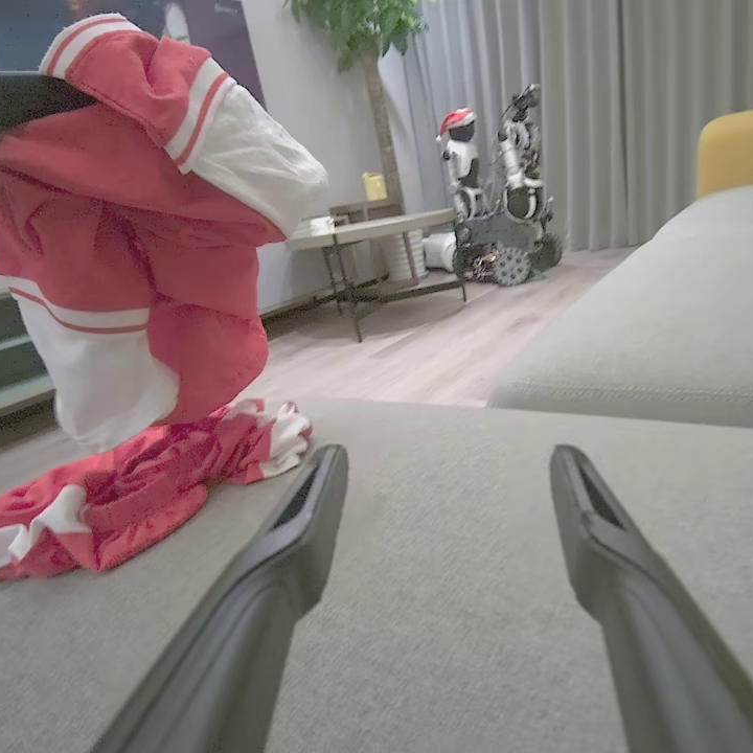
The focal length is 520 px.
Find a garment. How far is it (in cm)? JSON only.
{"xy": [154, 181], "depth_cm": 28.4}
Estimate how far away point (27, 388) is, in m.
1.747
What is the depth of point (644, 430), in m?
0.363
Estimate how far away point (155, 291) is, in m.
0.340
